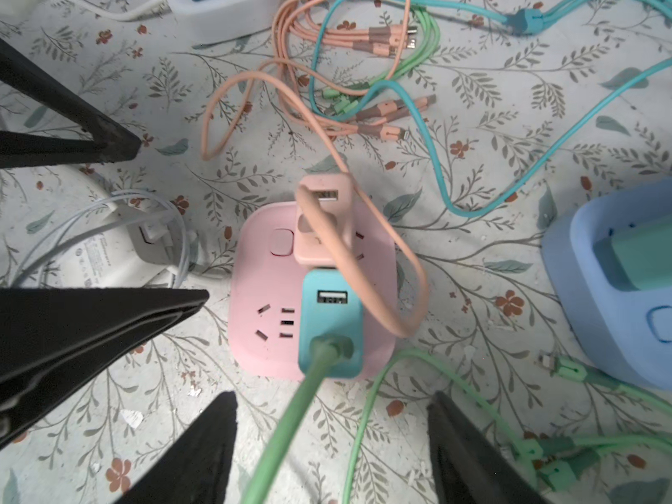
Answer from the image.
- How far in front of the end effector tip, along its axis, is the white charger block near <95, 261>?
[1] 3.2cm
[2] 1.8cm
[3] 9.7cm
[4] 5.6cm
- 3
- Looking at the image, is the white charger block near <95, 261> situated on the gripper's left or right?
[1] right
[2] left
- 2
